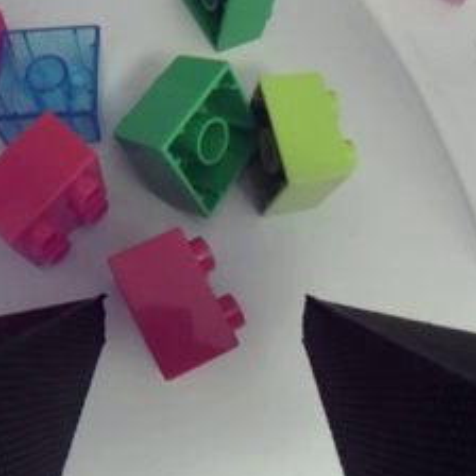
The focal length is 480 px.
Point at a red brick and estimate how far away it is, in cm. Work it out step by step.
Location: (177, 300)
Edges: (148, 239), (211, 360)
Span in the image = sqrt((211 - 148)^2 + (360 - 239)^2) = 136 px
Real span: about 3.2 cm
Depth = focal length * real span / span in the image = 480 * 3.2 / 136 = 11.3 cm
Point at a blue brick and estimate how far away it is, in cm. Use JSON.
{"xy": [47, 77], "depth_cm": 13.5}
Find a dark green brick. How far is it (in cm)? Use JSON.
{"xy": [192, 132], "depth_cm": 12.6}
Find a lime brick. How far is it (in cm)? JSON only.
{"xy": [302, 141], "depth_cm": 12.6}
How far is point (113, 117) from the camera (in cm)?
15.5
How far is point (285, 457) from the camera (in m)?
0.127
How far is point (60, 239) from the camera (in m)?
0.123
